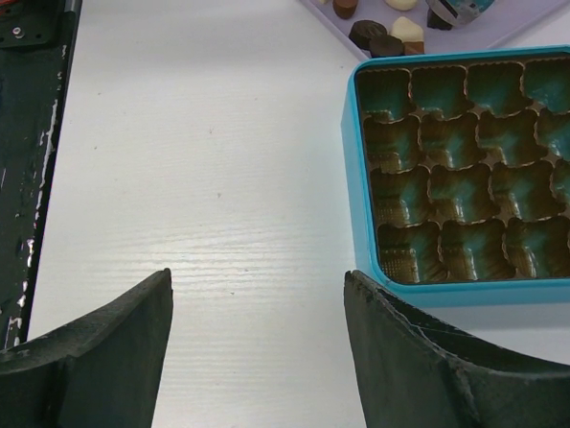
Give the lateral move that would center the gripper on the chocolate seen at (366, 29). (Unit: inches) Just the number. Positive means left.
-3.9

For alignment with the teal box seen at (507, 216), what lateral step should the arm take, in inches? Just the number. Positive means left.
-6.5

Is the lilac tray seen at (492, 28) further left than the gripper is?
Nope.

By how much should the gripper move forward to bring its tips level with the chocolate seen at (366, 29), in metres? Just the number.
0.307

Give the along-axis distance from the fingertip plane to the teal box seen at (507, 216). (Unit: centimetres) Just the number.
10.0

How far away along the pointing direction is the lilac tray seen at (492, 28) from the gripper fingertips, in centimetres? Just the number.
31.6

